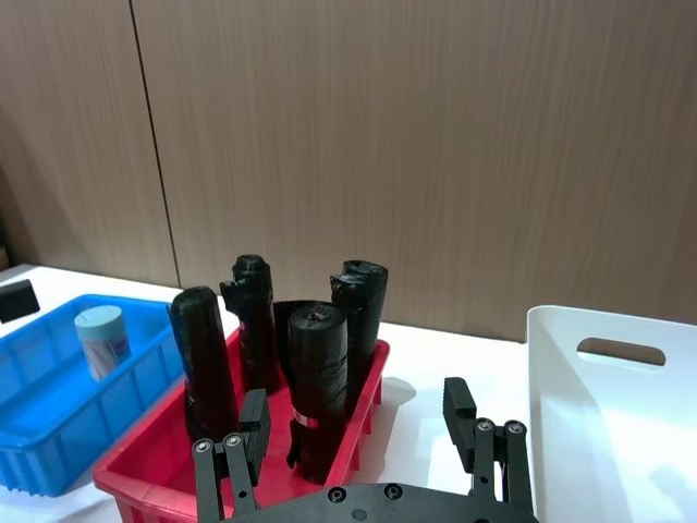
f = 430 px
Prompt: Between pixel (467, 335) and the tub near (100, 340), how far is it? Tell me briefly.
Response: Close to 18.6 inches.

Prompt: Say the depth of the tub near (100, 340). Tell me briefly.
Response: The depth is 19.0 inches.

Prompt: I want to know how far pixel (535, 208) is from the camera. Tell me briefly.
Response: Roughly 20.4 inches from the viewpoint.

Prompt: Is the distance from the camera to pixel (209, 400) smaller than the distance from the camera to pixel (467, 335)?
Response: yes

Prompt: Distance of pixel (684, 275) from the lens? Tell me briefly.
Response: I'd estimate 19.4 inches.

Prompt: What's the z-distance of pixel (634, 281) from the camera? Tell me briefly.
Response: About 20.2 inches from the camera.

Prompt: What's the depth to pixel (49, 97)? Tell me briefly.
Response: It's about 27.1 inches away.

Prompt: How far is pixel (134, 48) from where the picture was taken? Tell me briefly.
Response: Pixel (134, 48) sits about 24.0 inches away.

